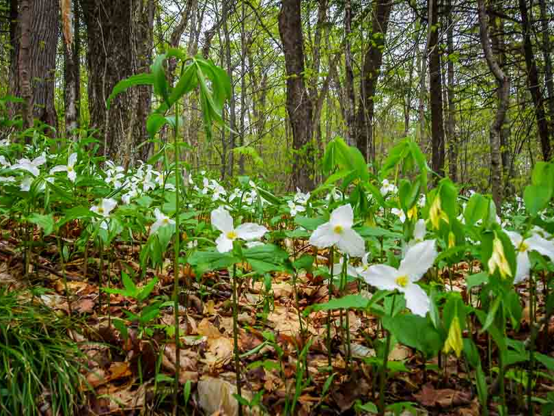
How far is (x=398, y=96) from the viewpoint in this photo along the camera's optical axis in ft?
21.4

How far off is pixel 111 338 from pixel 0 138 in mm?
3032

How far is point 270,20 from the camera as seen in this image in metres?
9.60

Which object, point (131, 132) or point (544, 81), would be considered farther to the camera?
point (544, 81)

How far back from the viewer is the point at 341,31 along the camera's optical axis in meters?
6.03

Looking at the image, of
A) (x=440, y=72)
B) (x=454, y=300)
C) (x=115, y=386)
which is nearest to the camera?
(x=454, y=300)

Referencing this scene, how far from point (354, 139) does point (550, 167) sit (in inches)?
190

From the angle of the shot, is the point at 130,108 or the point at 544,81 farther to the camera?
the point at 544,81

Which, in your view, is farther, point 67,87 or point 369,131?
point 369,131

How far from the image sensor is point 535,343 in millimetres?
1472

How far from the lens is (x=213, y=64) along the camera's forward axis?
92 centimetres

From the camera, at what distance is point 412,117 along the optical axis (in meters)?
12.2

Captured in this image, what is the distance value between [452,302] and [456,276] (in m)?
1.90

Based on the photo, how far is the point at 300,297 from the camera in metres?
2.14

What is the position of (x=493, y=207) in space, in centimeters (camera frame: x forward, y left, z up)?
(91, -56, 0)

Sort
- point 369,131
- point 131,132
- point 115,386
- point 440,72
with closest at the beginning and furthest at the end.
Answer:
point 115,386 < point 131,132 < point 440,72 < point 369,131

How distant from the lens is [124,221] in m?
1.63

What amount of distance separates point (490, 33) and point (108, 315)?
24.7 ft

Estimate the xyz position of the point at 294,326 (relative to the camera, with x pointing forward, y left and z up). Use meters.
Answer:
(1.76, -0.09, -0.59)

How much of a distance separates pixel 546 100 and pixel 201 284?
5694mm

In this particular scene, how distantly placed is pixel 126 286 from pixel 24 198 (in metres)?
0.88

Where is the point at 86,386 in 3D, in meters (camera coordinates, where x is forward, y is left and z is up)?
(1.23, 0.67, -0.63)

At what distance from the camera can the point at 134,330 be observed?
154cm
